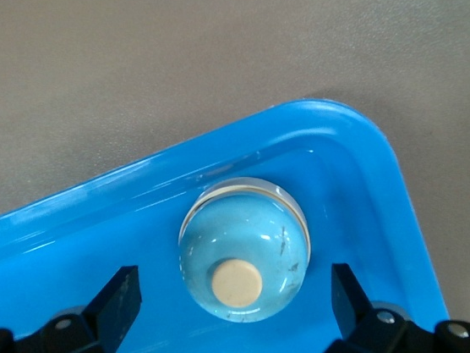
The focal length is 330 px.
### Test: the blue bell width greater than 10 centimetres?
No.

